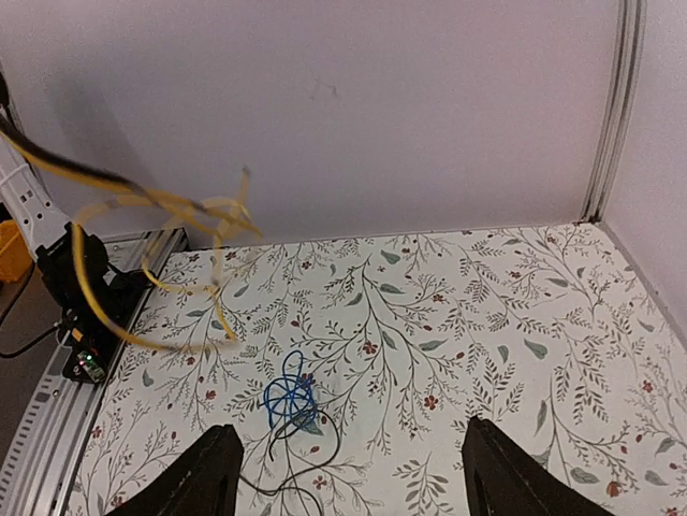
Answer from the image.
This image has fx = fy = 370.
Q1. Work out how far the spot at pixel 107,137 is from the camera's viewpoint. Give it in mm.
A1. It's 498 mm away.

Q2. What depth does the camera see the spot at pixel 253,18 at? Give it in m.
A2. About 0.395 m.

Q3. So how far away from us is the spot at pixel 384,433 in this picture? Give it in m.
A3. Around 0.305 m.

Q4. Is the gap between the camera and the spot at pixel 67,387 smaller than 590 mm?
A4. yes

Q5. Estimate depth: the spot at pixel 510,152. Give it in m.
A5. Roughly 0.503 m from the viewpoint.

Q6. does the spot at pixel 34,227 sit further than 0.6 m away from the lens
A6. no

